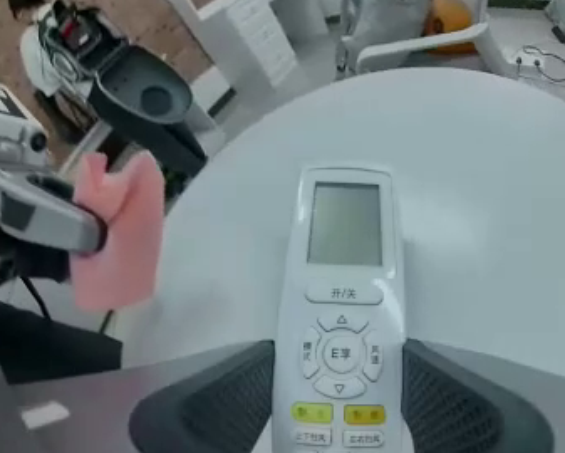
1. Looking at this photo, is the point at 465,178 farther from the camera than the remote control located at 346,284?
Yes.
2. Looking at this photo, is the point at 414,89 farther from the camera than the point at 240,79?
No.
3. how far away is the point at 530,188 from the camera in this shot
4.3 inches.
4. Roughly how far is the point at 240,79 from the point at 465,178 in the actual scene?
93.6 inches.
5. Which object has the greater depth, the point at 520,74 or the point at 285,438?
The point at 520,74.
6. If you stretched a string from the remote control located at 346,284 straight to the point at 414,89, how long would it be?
8.5 inches.
